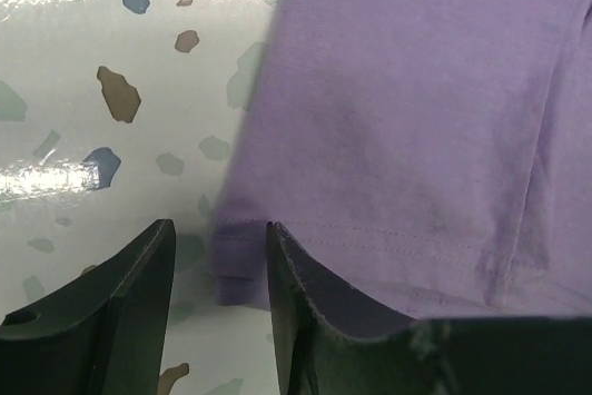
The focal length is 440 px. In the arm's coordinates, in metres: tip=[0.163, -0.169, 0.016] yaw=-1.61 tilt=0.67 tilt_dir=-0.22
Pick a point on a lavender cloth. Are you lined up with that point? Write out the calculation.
Lavender cloth: pixel (415, 141)
Spot straight below the gripper: (216, 222)
Error right in the picture ≈ 0.076 m
Error up in the picture ≈ 0.028 m
Picture right, in the arm's axes = (cos(yaw), sin(yaw)) = (cos(-1.61), sin(-1.61)) = (-0.039, -0.999)
Picture up, in the arm's axes = (-sin(yaw), cos(yaw)) = (0.999, -0.039)
Move = error right · picture right + error up · picture up = 0.076 · (-0.039, -0.999) + 0.028 · (0.999, -0.039) = (0.025, -0.077) m
Target = tip + move = (0.163, -0.169) + (0.025, -0.077) = (0.188, -0.246) m
Length of the move = √(0.025² + (-0.077)²) = 0.081 m
Lined up (within 0.02 m)? 0.081 ≥ 0.02, so no
